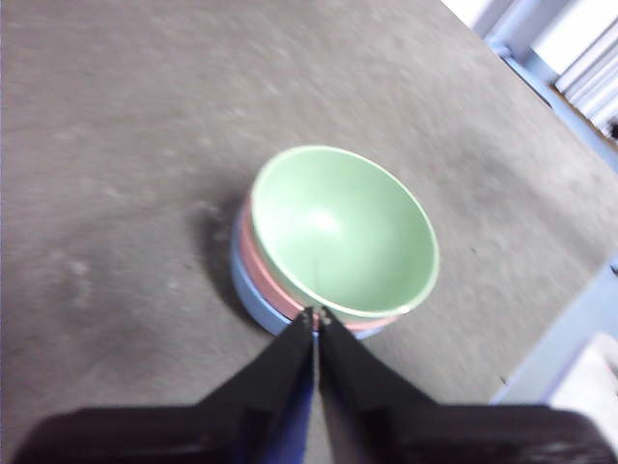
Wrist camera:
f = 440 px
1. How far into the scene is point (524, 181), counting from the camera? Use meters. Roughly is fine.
0.69
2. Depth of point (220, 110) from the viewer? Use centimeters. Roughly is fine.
51
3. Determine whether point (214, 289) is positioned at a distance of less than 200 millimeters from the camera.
No.
